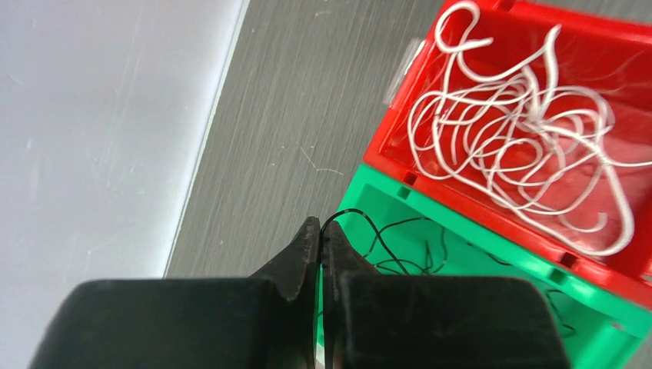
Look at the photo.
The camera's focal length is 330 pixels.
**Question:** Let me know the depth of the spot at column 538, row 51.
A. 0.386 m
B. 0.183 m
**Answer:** B.

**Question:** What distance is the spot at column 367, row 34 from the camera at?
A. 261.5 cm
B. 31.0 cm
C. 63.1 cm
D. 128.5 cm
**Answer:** B.

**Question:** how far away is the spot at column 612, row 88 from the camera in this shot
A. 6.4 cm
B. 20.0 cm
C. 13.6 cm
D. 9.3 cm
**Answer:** B.

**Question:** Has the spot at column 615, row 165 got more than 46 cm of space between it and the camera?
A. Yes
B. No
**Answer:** B.

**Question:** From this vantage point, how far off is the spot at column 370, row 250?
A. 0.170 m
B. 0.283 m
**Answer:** B.

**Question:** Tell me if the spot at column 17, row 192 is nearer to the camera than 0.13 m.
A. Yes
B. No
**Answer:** B.

